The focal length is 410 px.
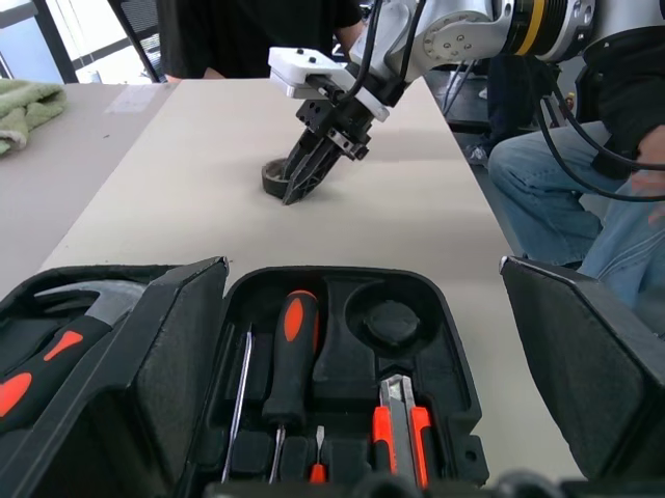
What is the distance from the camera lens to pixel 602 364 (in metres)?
0.066

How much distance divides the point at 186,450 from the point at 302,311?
0.580 feet

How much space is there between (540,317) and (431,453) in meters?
0.133

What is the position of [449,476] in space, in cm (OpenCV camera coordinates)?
(5.2, 10.0, 18.0)

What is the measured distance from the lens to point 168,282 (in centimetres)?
7.7

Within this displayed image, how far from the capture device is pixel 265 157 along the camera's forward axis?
460 millimetres

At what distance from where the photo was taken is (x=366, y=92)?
1.089 feet

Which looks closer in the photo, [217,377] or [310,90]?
[217,377]

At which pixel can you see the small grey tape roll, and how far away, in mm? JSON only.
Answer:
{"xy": [275, 177], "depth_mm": 404}

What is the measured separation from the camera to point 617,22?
0.991 ft

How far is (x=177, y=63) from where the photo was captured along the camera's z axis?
84.3 centimetres

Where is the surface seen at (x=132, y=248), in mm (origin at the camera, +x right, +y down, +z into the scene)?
(-169, -2, 346)

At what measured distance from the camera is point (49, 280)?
274 mm

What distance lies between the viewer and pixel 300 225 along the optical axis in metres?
0.364

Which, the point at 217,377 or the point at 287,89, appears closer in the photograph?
the point at 217,377

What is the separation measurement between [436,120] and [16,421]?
0.510 meters

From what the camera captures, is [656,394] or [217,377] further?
[217,377]
